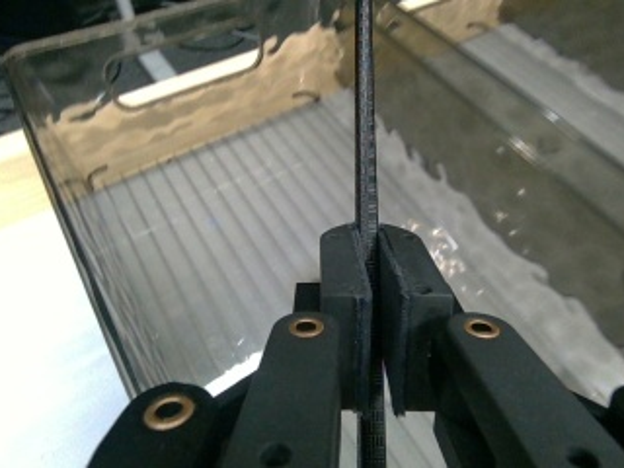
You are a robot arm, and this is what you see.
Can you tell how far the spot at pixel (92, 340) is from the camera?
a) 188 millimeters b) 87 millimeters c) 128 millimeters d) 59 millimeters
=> a
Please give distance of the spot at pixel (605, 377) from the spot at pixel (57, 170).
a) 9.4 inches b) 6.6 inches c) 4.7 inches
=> a
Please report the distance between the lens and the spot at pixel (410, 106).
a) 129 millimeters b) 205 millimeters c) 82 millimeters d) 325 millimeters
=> b
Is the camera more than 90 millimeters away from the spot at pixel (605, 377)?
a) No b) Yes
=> b
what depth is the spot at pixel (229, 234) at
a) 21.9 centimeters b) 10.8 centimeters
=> a
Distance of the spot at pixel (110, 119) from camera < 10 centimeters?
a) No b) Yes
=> a
